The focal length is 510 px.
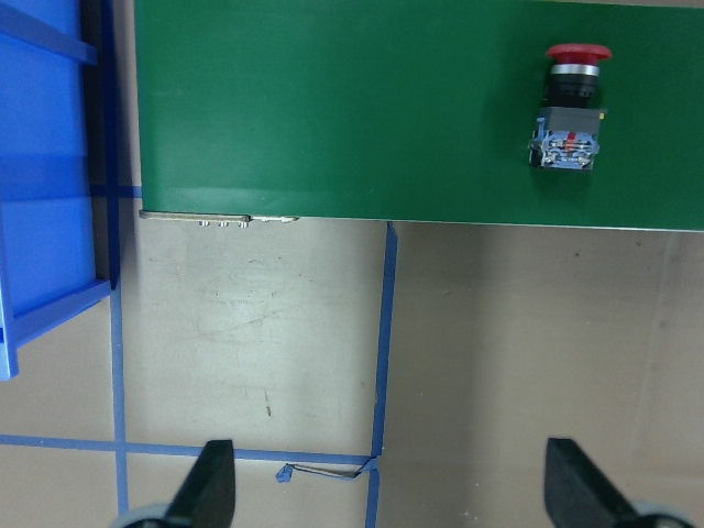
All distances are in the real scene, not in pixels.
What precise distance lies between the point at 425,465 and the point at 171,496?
24.5 cm

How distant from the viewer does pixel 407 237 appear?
44.0 centimetres

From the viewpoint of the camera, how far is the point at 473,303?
450mm

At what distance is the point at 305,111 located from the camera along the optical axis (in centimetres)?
35.3

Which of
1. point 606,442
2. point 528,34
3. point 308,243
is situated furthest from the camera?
point 606,442

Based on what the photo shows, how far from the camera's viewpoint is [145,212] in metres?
0.368

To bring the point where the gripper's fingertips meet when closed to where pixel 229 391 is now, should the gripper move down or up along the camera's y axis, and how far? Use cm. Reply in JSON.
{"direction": "down", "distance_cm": 5.7}

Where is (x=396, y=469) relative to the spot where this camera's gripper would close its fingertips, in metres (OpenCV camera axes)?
(0.027, 0.134, 0.321)

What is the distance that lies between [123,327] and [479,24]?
14.99 inches

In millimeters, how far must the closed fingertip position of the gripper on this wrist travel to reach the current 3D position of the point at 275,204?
238

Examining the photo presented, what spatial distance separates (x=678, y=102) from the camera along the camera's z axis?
350 millimetres

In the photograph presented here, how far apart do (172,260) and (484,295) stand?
27.5cm

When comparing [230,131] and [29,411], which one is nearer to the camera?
[230,131]

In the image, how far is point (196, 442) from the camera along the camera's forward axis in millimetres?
479

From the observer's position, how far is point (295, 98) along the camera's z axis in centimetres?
35.1

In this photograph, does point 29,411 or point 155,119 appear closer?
point 155,119

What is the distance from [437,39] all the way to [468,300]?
8.53 inches

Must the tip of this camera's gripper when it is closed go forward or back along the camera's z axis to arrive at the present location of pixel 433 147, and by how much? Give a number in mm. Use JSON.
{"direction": "forward", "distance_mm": 196}

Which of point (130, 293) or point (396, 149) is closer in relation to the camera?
point (396, 149)

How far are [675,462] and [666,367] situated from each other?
9.7 centimetres

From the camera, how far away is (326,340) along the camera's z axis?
45.8cm

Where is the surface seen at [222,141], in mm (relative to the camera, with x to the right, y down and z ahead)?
(-92, -87, 357)

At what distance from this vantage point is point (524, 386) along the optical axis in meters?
0.464

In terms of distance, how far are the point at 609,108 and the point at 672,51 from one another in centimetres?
5.4

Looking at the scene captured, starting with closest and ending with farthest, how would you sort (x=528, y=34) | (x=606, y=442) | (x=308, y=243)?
(x=528, y=34)
(x=308, y=243)
(x=606, y=442)

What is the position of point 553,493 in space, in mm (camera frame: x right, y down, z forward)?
(55, 62, 140)

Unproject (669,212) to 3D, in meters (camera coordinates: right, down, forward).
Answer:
(0.224, -0.038, 0.363)
